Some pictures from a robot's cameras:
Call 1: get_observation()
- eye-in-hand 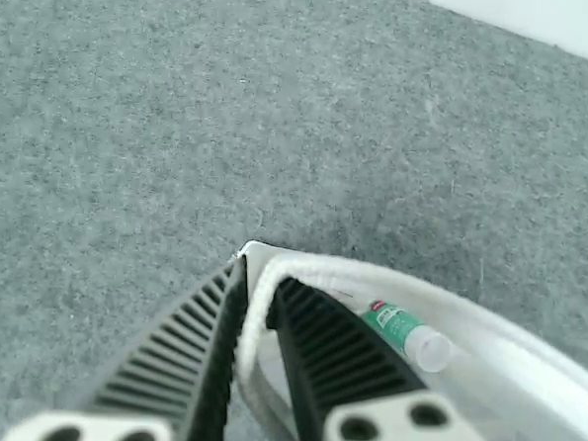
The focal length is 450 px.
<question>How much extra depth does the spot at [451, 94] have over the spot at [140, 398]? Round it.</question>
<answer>About 28 cm</answer>
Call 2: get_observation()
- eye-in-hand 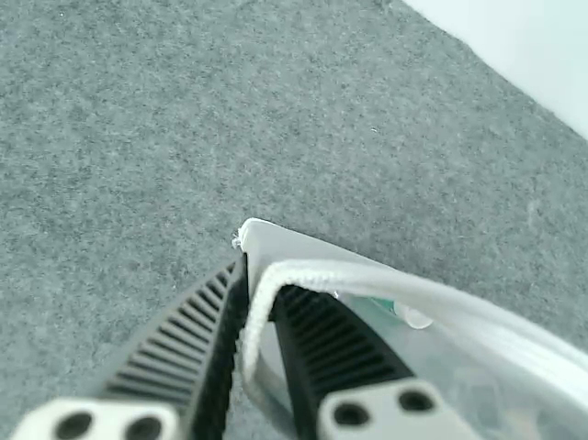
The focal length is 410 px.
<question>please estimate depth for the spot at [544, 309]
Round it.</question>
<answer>About 32 cm</answer>
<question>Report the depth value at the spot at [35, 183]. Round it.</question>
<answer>About 28 cm</answer>
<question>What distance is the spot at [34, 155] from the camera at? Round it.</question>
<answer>About 28 cm</answer>
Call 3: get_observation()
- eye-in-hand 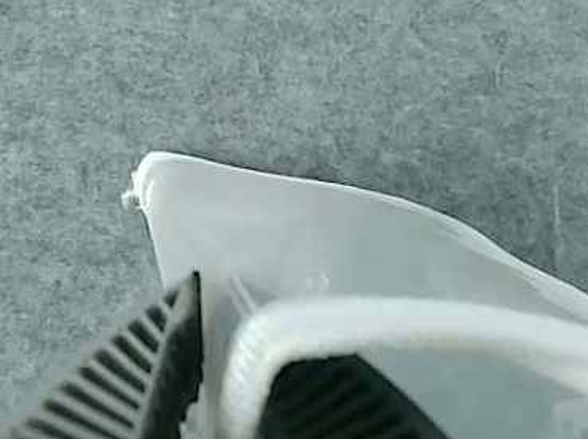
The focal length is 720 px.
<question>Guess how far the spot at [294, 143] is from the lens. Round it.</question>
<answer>About 31 cm</answer>
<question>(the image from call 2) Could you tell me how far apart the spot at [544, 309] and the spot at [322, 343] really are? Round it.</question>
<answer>About 29 cm</answer>
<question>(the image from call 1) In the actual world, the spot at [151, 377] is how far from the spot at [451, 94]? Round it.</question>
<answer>About 34 cm</answer>
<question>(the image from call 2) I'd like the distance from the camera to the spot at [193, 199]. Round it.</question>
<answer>About 30 cm</answer>
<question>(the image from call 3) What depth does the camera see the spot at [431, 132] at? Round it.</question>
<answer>About 32 cm</answer>
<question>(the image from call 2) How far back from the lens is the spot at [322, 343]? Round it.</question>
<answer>About 10 cm</answer>
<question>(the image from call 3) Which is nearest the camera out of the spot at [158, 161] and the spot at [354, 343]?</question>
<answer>The spot at [354, 343]</answer>
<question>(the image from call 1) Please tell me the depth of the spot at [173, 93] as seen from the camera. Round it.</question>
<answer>About 33 cm</answer>
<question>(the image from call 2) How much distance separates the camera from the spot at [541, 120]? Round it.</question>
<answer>About 38 cm</answer>
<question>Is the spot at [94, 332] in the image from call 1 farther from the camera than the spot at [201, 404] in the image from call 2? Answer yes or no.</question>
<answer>Yes</answer>
